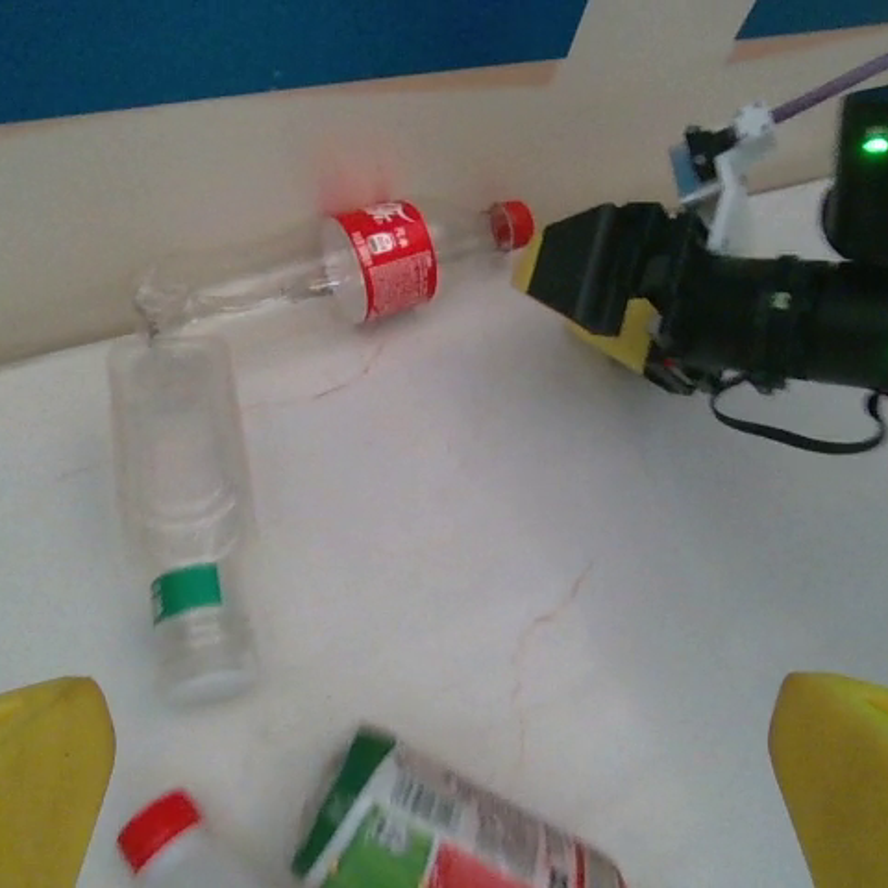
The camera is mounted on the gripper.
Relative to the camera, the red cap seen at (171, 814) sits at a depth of 27.7 cm.
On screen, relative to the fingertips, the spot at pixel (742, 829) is lower.
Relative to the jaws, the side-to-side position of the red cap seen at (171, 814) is 10.1 cm to the left.
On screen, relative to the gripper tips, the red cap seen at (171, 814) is lower.
